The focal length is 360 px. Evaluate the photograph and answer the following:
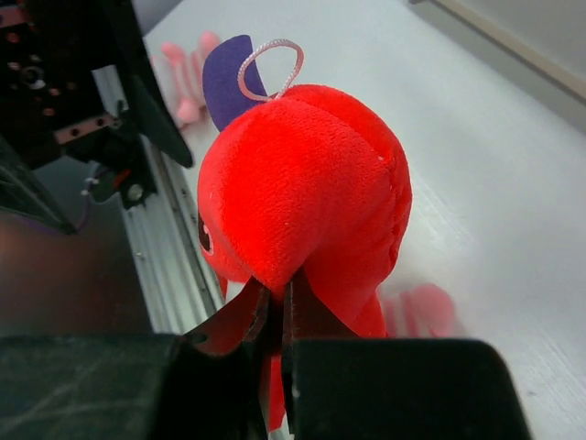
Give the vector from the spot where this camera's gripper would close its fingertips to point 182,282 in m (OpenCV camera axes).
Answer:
(-0.152, 0.065, 0.357)

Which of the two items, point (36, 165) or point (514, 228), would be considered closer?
point (36, 165)

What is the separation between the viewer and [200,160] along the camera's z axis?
0.554 metres

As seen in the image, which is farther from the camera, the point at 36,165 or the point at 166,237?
the point at 166,237

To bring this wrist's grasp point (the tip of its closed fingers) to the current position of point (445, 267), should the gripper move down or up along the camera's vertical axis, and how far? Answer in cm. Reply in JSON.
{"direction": "down", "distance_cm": 2.5}

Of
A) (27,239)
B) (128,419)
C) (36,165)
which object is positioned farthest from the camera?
(27,239)

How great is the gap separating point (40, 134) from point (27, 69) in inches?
1.57

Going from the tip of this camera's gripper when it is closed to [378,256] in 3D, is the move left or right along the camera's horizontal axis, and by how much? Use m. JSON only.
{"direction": "right", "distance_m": 0.040}

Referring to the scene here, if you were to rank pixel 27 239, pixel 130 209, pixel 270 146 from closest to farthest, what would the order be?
pixel 270 146, pixel 130 209, pixel 27 239

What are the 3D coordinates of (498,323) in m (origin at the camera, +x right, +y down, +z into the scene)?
(0.186, 0.092, 0.328)

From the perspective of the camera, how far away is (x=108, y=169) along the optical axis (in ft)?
2.095

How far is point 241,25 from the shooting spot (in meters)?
0.595

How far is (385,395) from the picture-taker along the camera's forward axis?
0.030 metres

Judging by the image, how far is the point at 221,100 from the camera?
5.83 inches

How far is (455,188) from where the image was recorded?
377 millimetres

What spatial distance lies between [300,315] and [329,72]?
46.2 cm

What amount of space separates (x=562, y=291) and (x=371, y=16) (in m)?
0.401

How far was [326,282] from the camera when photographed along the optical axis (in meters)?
0.141

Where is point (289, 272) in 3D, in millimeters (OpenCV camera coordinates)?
(-2, 17, 121)

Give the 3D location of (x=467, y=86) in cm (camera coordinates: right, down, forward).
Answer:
(19.2, -15.1, 39.9)

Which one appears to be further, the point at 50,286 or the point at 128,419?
the point at 50,286

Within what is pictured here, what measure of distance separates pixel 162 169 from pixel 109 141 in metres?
0.090

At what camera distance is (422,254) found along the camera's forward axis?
37.4 cm

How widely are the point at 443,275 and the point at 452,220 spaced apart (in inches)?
2.26

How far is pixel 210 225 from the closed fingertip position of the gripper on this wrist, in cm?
3.6

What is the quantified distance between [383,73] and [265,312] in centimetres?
43.1

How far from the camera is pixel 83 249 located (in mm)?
619
